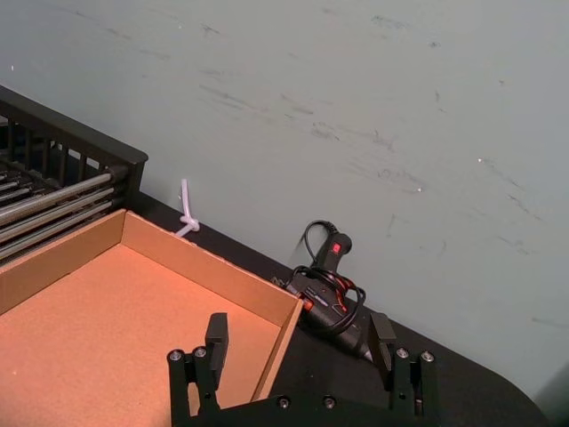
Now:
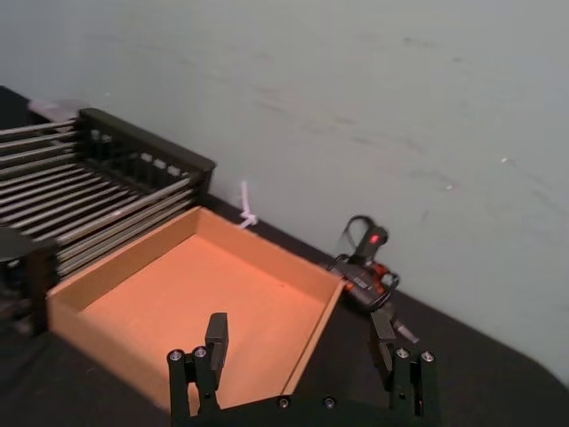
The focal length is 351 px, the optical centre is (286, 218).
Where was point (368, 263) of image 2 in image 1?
[330, 277]
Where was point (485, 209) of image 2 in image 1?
[456, 216]
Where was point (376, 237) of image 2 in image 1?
[338, 245]
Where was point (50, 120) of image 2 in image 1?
out of view
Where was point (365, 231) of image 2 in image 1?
[326, 239]
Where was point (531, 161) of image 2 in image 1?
[505, 164]
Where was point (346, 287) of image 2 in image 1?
[306, 306]
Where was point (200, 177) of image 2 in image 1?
[127, 172]
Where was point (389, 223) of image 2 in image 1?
[351, 231]
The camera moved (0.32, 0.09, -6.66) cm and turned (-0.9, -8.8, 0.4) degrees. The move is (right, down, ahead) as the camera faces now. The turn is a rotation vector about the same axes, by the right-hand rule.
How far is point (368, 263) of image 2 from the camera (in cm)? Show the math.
In image 1: (330, 277)
Lens distortion: small
Corrected for the turn = (330, 277) rotated by (0.9, 8.8, -0.4) degrees = (387, 273)
Disparity in x = 387 − 368 = 19 px
Pixels from centre = 387 − 286 = 101 px
Depth = (focal length × move right − pixels from centre × move ahead) ÷ disparity = (351 × 0.32 − 101 × (-6.66)) ÷ 19 = (112.32 − (-672.66)) ÷ 19 = 784.98 ÷ 19 = 41.3 cm
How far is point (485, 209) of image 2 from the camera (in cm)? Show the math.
In image 1: (456, 216)
Lens distortion: small
Corrected for the turn = (456, 216) rotated by (0.9, 8.8, -0.4) degrees = (529, 209)
Disparity in x = 529 − 485 = 44 px
Pixels from centre = 529 − 286 = 243 px
Depth = (focal length × move right − pixels from centre × move ahead) ÷ disparity = (351 × 0.32 − 243 × (-6.66)) ÷ 44 = (112.32 − (-1618.38)) ÷ 44 = 1730.7 ÷ 44 = 39.3 cm
